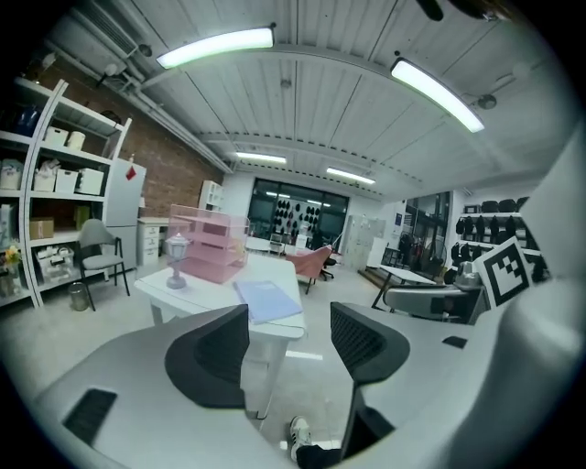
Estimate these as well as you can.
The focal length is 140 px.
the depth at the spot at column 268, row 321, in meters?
roughly 0.37 m
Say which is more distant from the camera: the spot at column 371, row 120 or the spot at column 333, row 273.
the spot at column 333, row 273
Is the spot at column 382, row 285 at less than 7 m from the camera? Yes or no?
yes
